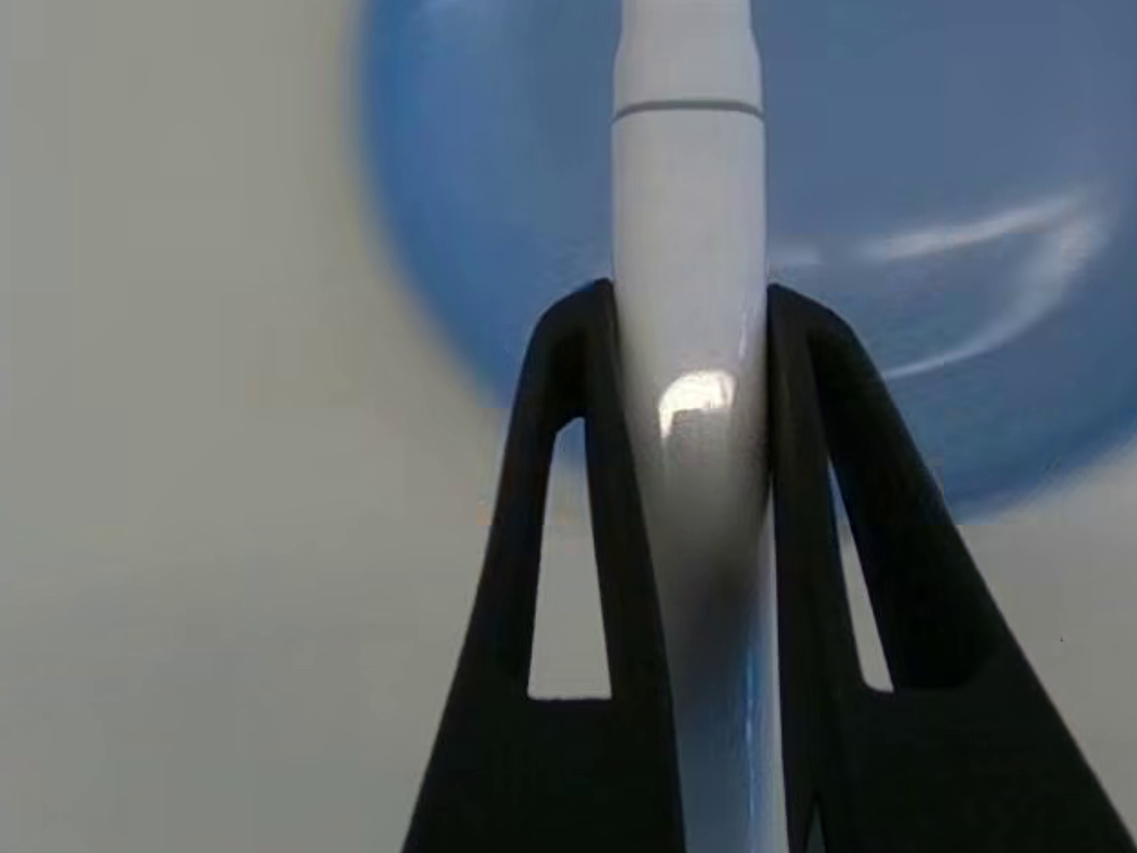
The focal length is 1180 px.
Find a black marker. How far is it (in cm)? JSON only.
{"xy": [686, 184], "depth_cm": 11.1}
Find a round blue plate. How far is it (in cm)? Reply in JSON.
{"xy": [1125, 75], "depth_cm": 23.6}
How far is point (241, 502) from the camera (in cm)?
28.3
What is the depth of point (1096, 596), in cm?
23.2
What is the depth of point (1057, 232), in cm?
23.7
